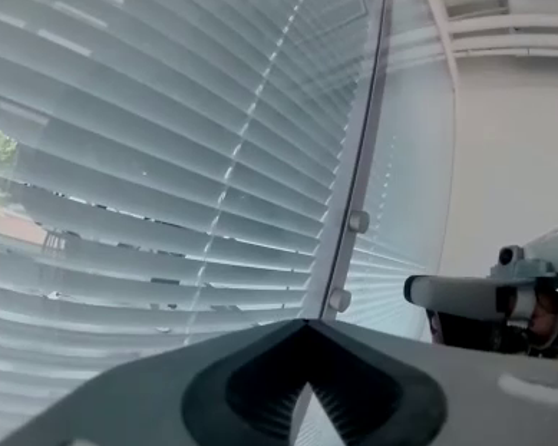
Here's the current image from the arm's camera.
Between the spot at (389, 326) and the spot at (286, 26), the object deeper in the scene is the spot at (389, 326).
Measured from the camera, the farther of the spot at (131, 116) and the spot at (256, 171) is the spot at (256, 171).
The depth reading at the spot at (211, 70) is 6.5 in.
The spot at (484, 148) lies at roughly 39.3 in from the camera.
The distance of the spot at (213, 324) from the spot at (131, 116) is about 7.6 in.
